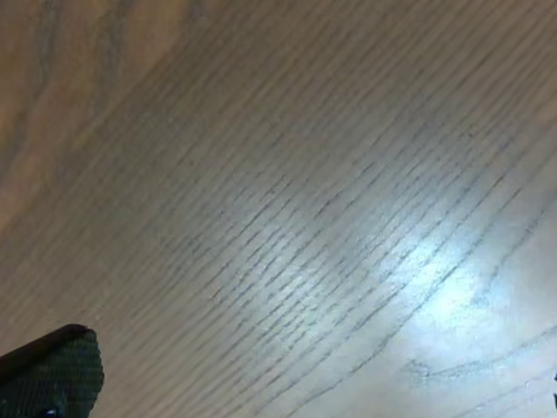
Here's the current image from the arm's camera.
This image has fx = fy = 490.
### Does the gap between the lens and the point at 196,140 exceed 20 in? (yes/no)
no

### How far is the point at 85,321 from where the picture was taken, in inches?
9.3 in

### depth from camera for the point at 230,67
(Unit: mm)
185 mm

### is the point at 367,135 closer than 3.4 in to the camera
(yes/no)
no

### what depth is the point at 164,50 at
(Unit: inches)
7.2 in

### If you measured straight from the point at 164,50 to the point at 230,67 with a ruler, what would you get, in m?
0.025 m

